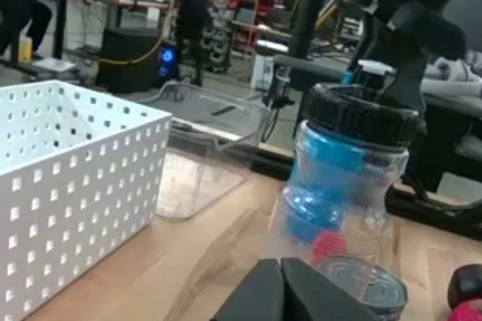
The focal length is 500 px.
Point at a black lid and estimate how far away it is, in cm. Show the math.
Pixel: (349, 112)
Endpoints: (308, 99), (416, 128)
Size in the image = √((416 − 308)² + (128 − 99)²) = 112 px
Physical size ≈ 6.4 cm
Depth = focal length × physical size ÷ size in the image = 500 × 6.4 ÷ 112 = 28.6 cm
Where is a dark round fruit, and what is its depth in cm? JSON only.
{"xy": [476, 283], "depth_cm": 47.8}
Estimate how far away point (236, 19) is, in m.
4.643
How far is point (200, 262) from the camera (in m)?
0.494
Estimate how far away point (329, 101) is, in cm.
28.5
